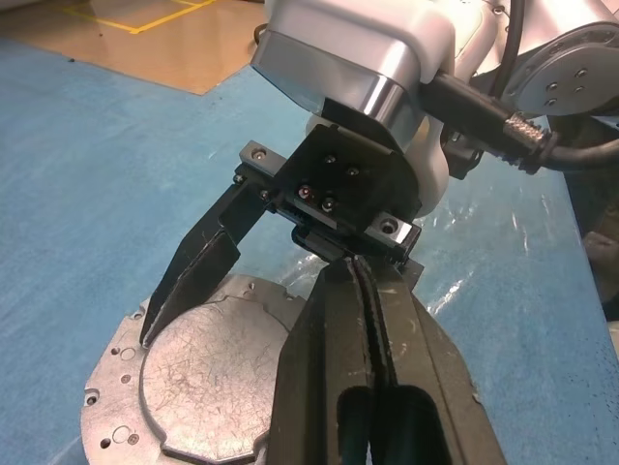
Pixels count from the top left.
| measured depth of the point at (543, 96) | 15.2 cm. |
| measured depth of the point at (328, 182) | 12.9 cm. |
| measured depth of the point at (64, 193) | 24.9 cm. |
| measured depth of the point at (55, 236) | 22.1 cm. |
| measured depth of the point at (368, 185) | 12.6 cm. |
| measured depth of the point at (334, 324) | 6.8 cm. |
